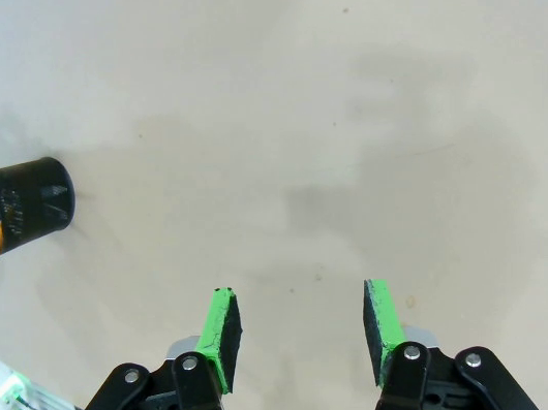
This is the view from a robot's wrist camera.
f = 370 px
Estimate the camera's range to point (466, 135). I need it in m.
0.24 m, roughly.

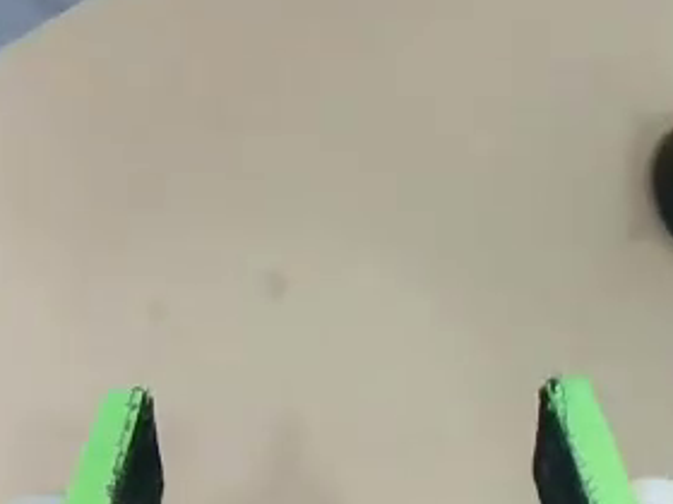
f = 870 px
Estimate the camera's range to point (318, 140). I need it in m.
0.44 m, roughly.

